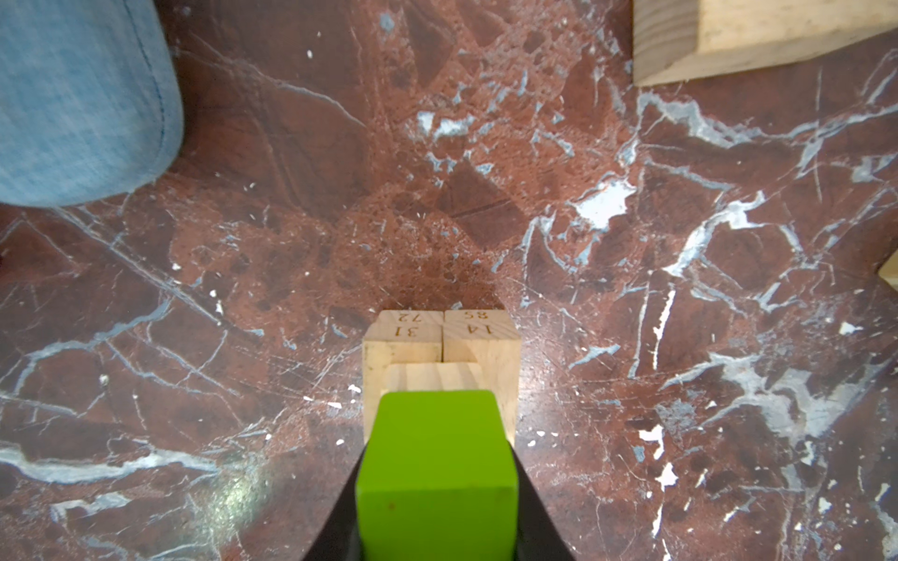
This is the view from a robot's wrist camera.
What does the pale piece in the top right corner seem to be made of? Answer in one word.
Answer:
Wood
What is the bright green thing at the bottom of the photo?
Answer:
It is a green block with flat sides.
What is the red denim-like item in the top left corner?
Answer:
It's blue, not red.
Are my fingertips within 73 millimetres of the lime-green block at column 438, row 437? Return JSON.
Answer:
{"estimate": true}
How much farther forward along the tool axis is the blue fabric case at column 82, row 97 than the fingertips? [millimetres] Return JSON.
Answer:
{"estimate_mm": 28}
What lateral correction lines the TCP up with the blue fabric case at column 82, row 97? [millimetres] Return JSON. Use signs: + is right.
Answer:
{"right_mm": -88}
